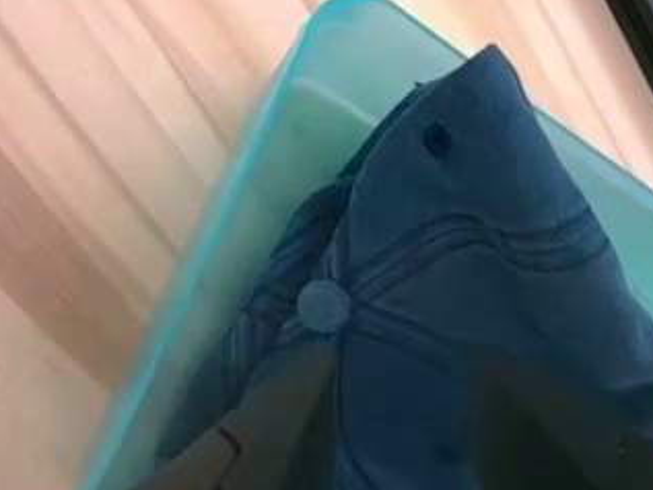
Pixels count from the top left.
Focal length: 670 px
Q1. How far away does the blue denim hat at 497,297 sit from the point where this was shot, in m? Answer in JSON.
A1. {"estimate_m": 0.189}

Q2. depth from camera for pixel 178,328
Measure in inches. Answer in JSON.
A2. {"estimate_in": 9.3}

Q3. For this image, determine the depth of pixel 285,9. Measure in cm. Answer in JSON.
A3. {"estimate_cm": 25.0}

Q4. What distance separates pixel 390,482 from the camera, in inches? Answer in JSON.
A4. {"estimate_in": 7.6}

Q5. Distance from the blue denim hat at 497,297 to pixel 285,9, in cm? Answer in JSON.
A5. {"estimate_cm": 13.5}

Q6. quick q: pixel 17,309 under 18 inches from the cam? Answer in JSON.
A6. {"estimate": true}

